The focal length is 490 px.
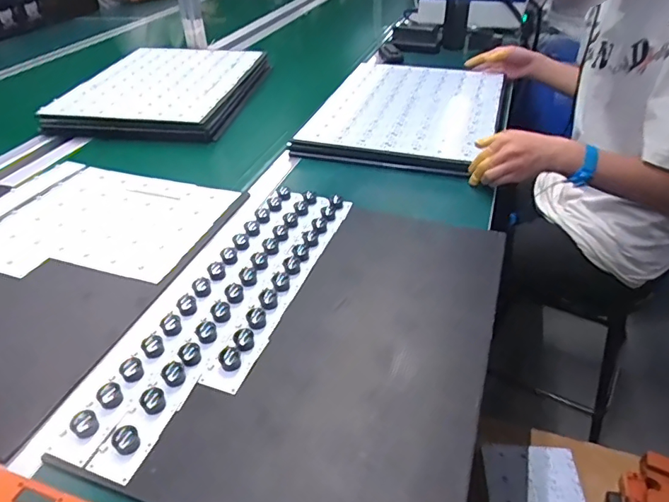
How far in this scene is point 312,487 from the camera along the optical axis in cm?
42.3

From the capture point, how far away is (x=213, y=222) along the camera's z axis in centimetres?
71.5

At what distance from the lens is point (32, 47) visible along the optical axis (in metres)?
2.31

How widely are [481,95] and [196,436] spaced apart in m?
0.87

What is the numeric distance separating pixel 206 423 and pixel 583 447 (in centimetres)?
84.5

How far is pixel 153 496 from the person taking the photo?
16.08 inches

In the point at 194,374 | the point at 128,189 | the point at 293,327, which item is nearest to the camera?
the point at 194,374

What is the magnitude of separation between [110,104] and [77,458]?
78.6 cm

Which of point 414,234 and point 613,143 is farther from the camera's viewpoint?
point 613,143

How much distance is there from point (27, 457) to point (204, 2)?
2363mm

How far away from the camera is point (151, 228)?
0.73 meters

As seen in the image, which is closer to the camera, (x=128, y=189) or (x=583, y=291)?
(x=128, y=189)

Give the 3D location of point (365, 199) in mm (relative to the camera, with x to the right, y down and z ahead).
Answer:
(53, -88, 839)

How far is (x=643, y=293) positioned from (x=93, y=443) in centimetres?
101.8

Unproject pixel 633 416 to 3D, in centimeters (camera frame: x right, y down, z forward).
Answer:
(78.7, 43.6, 129.0)

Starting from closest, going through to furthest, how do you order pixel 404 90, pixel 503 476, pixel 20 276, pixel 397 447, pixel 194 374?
pixel 397 447
pixel 194 374
pixel 20 276
pixel 503 476
pixel 404 90

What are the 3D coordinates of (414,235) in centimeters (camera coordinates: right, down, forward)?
(11.2, -2.1, 68.7)

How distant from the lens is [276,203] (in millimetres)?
746

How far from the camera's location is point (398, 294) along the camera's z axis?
618mm

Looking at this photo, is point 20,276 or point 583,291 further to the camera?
point 583,291

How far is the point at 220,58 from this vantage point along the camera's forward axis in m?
1.24

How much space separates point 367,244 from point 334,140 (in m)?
0.29

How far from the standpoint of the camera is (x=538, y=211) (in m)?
1.01
